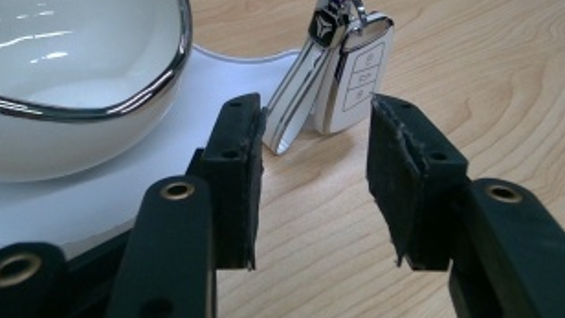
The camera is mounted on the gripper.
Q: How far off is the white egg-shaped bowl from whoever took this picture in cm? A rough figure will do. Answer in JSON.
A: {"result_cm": 21}
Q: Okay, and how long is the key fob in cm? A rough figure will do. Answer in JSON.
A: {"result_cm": 7}
